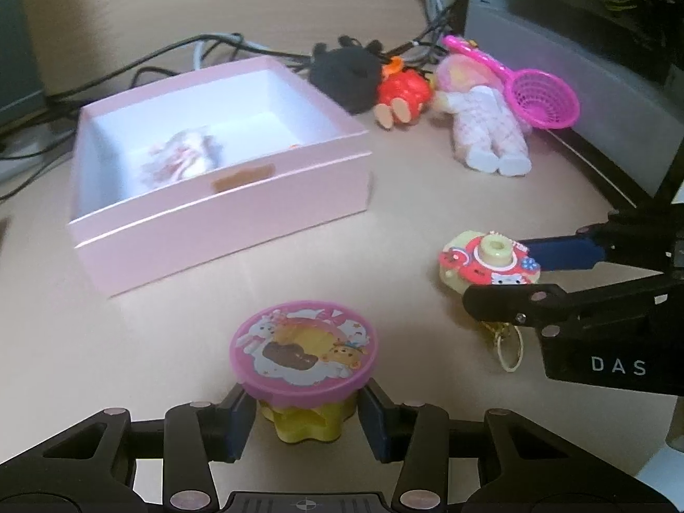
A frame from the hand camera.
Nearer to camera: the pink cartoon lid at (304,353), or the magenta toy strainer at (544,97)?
the pink cartoon lid
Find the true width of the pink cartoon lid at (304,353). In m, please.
about 0.049m
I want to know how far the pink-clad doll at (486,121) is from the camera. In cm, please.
about 31.1cm
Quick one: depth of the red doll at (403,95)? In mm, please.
about 334mm
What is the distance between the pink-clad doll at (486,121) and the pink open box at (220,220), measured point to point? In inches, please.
about 10.3in
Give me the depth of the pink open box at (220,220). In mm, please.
about 231mm
